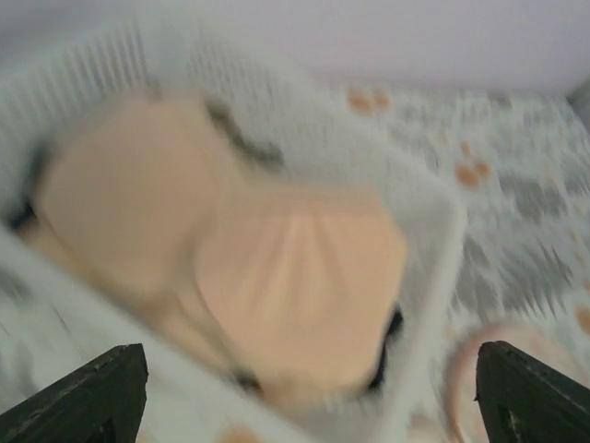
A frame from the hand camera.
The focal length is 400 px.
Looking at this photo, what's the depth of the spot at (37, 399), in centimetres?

6.7 centimetres from the camera.

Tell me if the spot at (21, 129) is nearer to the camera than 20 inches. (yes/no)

yes

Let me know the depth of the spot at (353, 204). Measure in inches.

Somewhere near 11.6 inches.

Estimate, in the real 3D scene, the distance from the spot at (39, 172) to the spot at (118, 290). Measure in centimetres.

roughly 11.3 centimetres

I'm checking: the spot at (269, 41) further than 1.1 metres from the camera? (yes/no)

no

